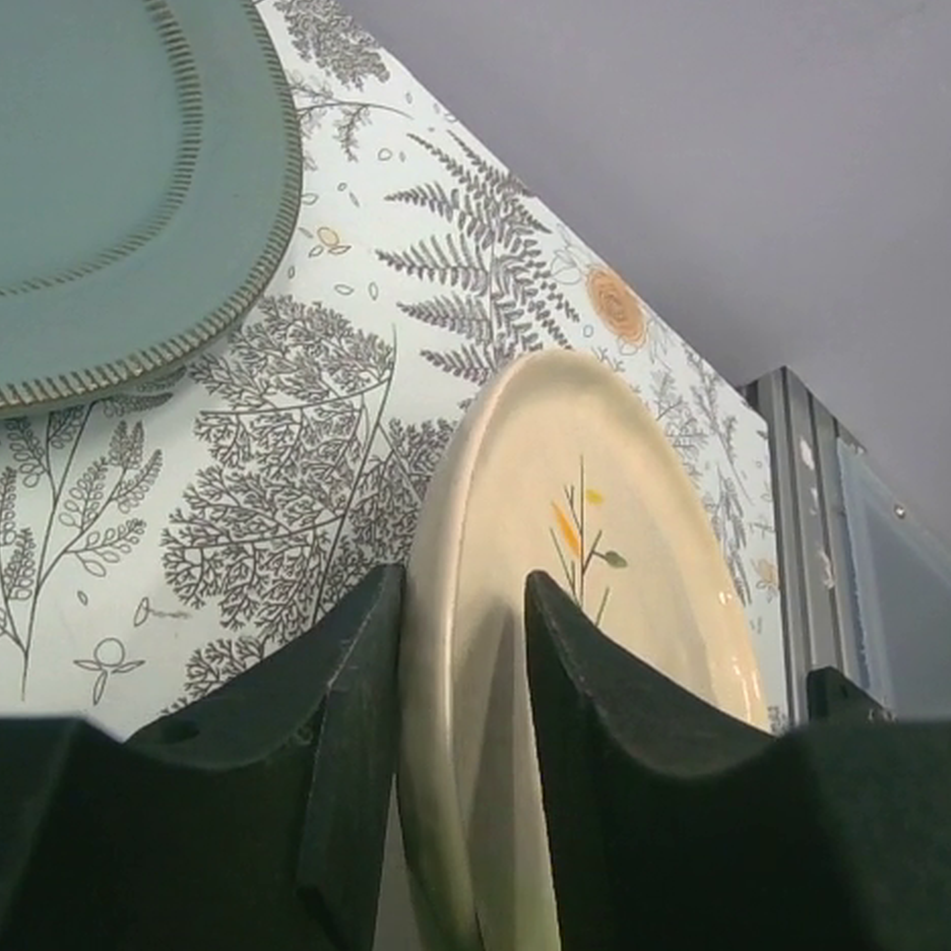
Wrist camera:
What forward distance along the tool axis separates the fingertips from the glossy plate located at (70, 167) (cm)? Roughly is fine.
Answer:
Approx. 9 cm.
I'm aiming for the glossy plate located at (70, 167): left or right from here?
Answer:
Left, as far as I can tell.
